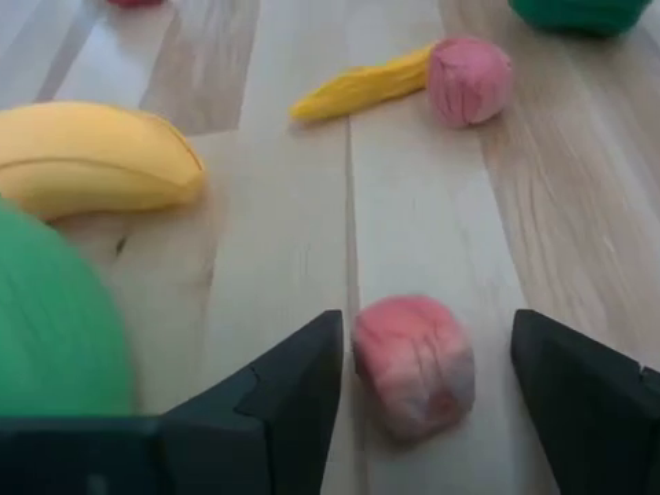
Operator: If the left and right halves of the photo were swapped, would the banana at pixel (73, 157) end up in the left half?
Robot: no
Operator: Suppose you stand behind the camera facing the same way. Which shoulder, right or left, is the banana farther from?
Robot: right
